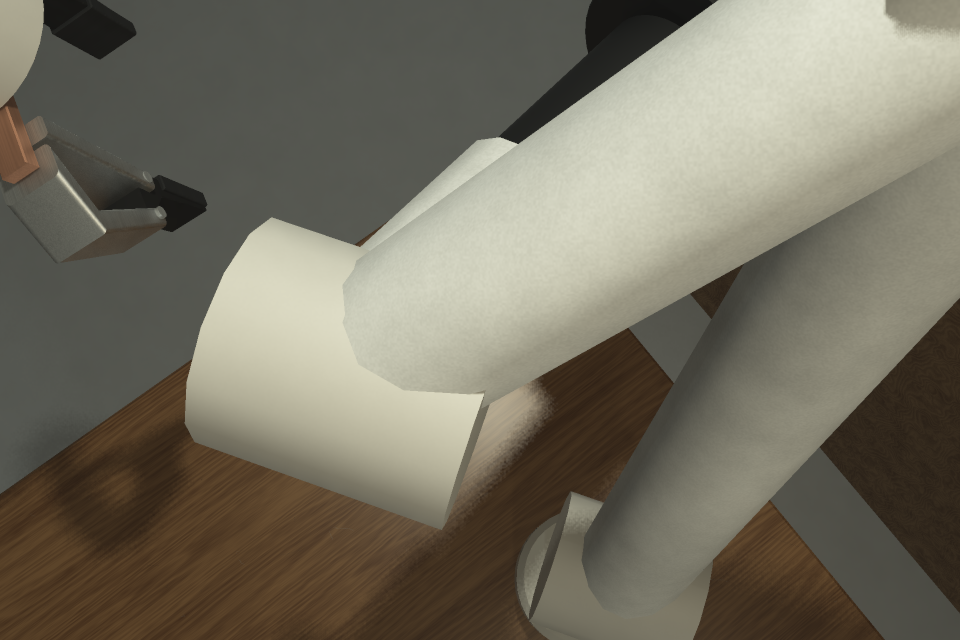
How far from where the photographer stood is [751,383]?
26.7 cm

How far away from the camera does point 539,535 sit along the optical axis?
0.58 metres

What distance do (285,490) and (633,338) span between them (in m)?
0.24

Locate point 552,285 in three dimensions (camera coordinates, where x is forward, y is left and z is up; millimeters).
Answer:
(201, -15, 7)

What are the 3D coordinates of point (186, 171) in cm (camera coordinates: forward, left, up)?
(149.6, 44.0, 22.2)

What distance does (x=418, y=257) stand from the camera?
0.714 feet

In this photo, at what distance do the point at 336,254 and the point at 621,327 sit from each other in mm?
74

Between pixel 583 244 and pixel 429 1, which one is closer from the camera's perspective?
pixel 583 244

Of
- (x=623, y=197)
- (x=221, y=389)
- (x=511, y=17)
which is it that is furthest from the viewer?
(x=511, y=17)

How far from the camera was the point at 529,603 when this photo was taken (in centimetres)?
57.3

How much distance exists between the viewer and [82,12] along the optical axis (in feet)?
1.30

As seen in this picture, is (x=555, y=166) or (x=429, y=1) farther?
(x=429, y=1)

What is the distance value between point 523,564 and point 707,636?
0.12 metres

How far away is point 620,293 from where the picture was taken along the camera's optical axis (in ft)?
0.66

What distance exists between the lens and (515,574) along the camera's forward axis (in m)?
0.60

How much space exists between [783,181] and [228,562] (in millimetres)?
510

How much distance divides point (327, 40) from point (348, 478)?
1.42 metres

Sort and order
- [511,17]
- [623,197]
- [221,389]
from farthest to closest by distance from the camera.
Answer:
[511,17] → [221,389] → [623,197]

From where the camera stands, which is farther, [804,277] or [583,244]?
[804,277]

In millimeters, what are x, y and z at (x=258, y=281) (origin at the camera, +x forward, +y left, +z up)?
(231, 51, 9)

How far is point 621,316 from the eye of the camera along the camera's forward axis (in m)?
0.21

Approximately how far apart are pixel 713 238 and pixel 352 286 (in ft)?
0.28

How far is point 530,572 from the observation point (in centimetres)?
57.7
